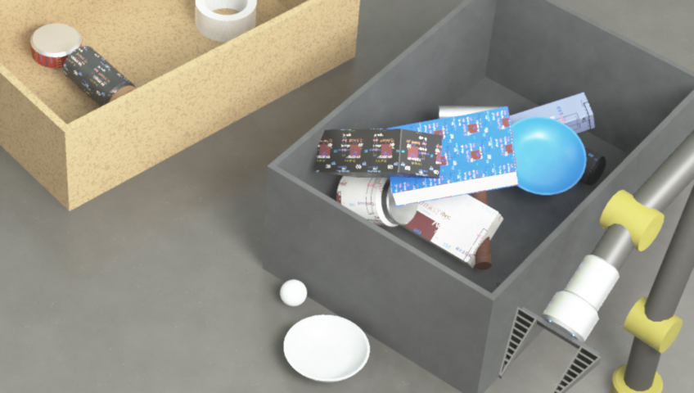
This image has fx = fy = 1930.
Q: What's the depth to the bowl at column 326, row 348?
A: Roughly 2.85 meters.
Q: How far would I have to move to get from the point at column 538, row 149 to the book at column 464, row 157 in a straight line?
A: Roughly 0.25 meters.
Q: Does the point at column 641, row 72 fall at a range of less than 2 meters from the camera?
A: No.
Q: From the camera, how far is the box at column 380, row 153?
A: Roughly 2.80 meters.
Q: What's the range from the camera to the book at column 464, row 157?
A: Roughly 2.87 meters.
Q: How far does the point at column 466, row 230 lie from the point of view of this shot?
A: Roughly 2.97 meters.
